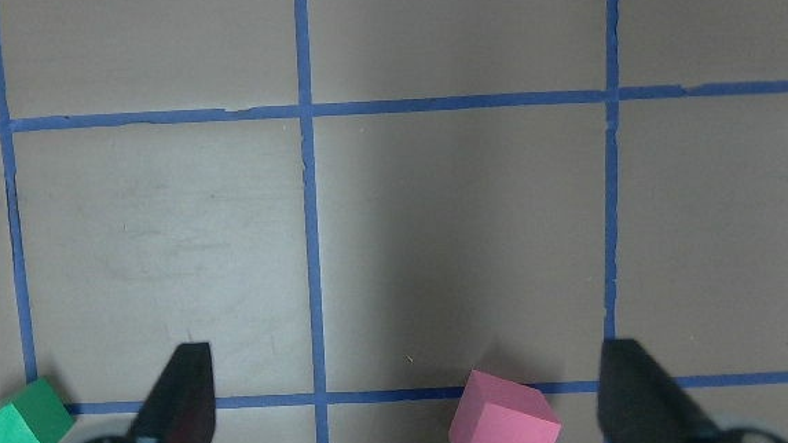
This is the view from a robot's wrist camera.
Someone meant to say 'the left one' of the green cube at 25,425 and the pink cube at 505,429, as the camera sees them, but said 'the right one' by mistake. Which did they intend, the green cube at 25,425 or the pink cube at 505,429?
The green cube
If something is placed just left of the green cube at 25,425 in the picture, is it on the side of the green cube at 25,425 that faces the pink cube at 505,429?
No
